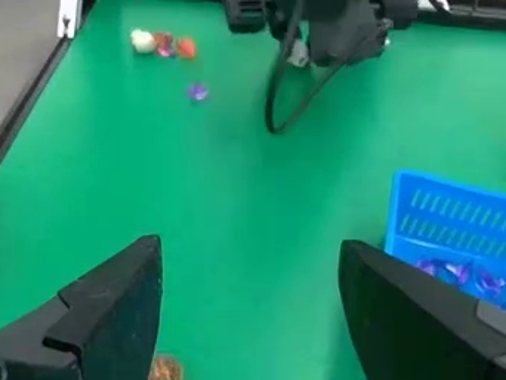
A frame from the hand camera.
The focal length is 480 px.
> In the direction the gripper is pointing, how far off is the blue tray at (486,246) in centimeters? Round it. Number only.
22
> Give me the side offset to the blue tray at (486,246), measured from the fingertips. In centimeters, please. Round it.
right: 19
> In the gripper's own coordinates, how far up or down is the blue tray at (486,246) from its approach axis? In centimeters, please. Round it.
down: 12
